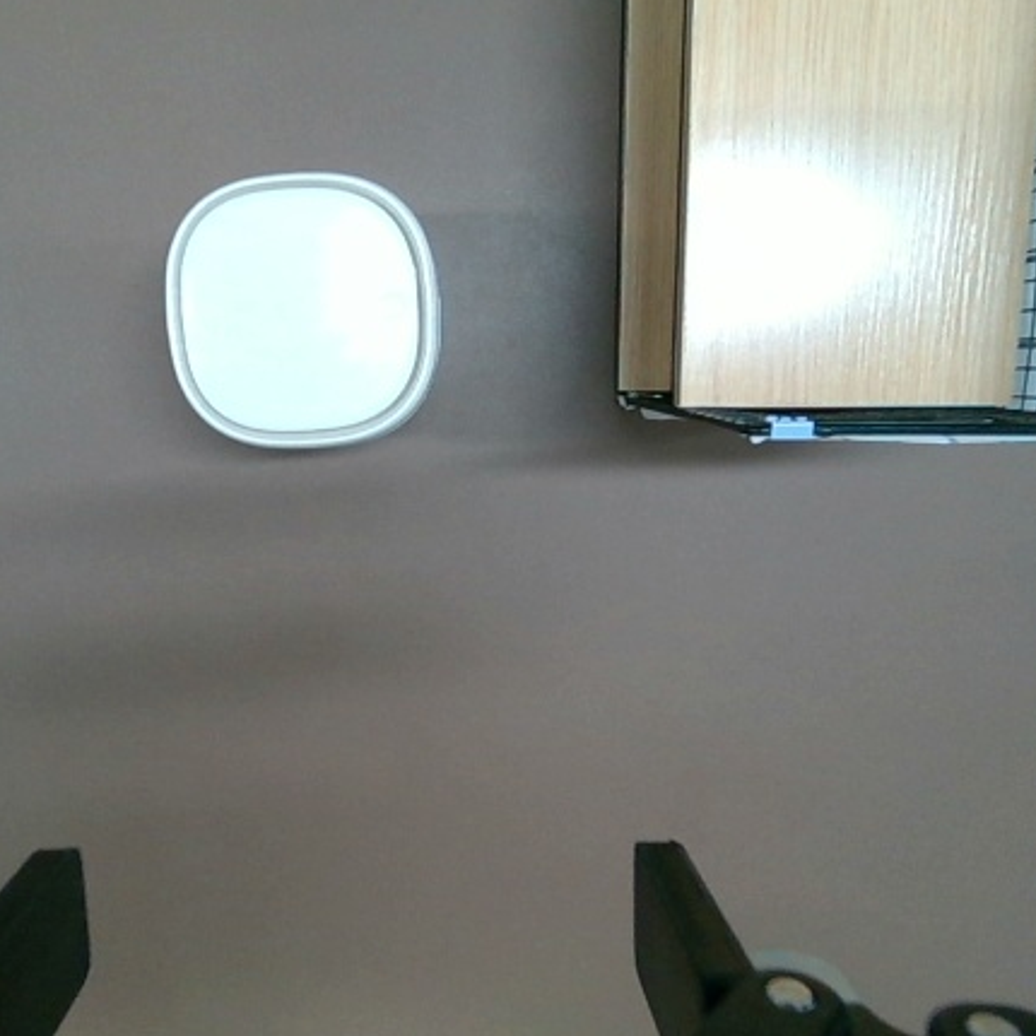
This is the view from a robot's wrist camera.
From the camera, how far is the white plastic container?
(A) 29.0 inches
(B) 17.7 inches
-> B
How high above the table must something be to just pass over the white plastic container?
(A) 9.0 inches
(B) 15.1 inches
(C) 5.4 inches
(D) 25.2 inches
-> C
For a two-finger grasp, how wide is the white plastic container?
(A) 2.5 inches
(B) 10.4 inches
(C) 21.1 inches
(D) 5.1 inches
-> D
